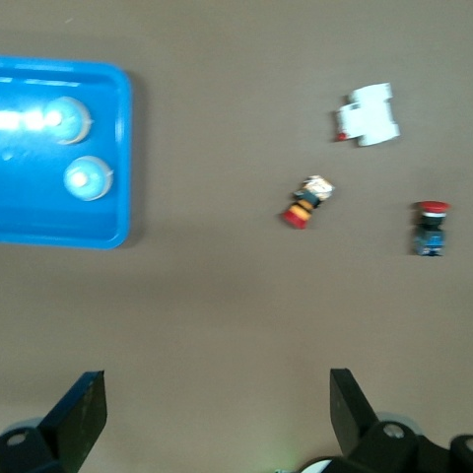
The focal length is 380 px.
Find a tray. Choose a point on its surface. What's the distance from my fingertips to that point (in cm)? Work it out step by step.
Where the fingertips would meet: pixel (217, 376), depth ~ 16.4 cm
Tray: pixel (20, 202), depth ~ 59.0 cm
Ahead = object depth - fingertip depth = 59.0 - 16.4 = 42.6 cm
Right of the fingertips ~ -33.6 cm
Down from the fingertips ~ -11.5 cm
Distance = sqrt(ahead**2 + right**2 + down**2) = sqrt(42.6**2 + (-33.6)**2 + (-11.5)**2) = 55.5 cm
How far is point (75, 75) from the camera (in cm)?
53.3
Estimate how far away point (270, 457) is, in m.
0.672
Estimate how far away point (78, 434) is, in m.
0.124
